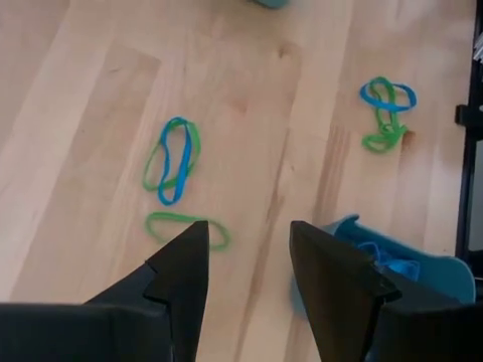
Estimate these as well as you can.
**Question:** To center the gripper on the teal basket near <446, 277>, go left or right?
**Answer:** right

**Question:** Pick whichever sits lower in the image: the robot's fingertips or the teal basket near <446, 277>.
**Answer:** the teal basket near <446, 277>

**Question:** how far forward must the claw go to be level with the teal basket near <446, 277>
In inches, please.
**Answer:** 6.5

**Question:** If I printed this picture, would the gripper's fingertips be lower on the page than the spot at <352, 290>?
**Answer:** no

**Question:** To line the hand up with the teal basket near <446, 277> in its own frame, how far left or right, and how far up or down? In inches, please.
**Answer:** 8.1 to the right; 5.3 down

